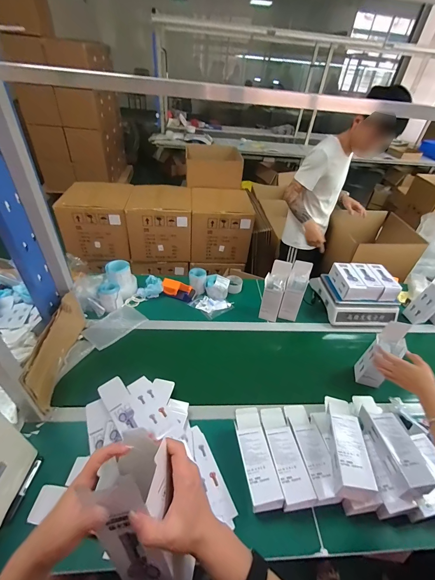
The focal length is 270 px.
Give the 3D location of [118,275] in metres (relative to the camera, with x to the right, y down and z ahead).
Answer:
(-0.409, -0.060, 1.107)

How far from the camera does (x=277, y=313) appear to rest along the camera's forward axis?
3.619 ft

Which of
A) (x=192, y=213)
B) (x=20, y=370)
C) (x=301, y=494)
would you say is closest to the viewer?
(x=301, y=494)

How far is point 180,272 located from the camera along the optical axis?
1.854 metres

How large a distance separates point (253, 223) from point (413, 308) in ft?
3.083

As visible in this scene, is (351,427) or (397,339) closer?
(351,427)

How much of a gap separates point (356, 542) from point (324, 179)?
1.373 meters

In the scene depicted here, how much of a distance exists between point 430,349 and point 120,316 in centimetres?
141.2

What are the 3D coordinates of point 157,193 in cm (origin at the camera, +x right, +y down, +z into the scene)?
(-36.6, -58.6, 163.2)

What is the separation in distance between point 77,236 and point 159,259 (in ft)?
1.656

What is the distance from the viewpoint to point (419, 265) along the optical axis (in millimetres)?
2098

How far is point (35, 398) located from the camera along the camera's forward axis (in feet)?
2.288

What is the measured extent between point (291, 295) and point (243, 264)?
829mm

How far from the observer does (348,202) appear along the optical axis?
153.8 centimetres

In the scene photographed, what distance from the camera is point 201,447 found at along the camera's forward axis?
0.729 m

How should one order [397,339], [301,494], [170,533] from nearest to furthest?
1. [170,533]
2. [301,494]
3. [397,339]

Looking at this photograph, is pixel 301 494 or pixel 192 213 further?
pixel 192 213

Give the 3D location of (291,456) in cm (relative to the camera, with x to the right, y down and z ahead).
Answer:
(18.2, 41.3, 66.6)

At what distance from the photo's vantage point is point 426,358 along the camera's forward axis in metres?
1.274

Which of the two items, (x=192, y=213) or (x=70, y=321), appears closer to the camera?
(x=70, y=321)

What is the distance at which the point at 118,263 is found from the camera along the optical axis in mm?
1113

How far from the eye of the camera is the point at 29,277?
79.7cm

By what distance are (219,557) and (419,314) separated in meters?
1.187
